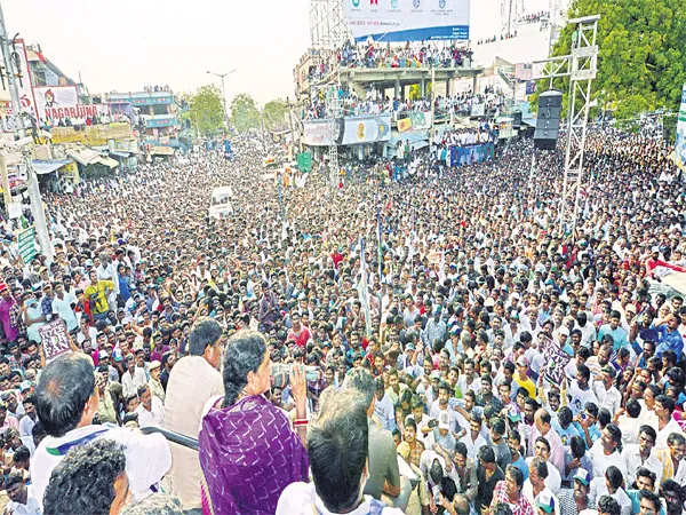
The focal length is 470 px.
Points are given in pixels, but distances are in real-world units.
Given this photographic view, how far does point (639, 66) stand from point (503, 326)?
1669cm

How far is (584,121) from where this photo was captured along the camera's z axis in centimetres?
966

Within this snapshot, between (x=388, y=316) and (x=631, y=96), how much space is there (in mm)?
16600

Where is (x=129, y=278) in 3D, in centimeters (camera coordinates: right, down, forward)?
(-380, 38, 836)

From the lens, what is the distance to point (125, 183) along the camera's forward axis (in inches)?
973

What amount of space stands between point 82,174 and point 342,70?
1783 cm

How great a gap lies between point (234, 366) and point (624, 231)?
9.40 m

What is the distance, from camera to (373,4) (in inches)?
1029

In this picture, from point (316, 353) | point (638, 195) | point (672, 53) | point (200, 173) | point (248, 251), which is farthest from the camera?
point (200, 173)

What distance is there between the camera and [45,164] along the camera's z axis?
23031 mm

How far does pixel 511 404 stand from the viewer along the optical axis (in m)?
4.18

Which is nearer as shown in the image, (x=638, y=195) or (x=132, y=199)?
(x=638, y=195)

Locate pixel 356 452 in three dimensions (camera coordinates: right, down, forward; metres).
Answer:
(0.04, 0.56, 1.34)

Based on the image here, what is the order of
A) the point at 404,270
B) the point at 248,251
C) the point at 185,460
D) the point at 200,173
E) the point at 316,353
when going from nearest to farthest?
the point at 185,460 < the point at 316,353 < the point at 404,270 < the point at 248,251 < the point at 200,173

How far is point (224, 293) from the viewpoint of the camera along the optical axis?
24.9 feet

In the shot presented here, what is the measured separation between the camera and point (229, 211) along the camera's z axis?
14.4 metres

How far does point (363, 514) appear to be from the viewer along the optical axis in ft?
4.24

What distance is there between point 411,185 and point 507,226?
7.57 meters

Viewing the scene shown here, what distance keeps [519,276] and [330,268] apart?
3312mm

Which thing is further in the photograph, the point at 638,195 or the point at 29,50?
the point at 29,50

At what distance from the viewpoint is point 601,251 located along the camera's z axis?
27.5 feet

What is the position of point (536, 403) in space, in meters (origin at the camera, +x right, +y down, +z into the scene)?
(1.65, 1.24, 3.98)

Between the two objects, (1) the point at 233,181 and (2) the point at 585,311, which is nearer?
(2) the point at 585,311
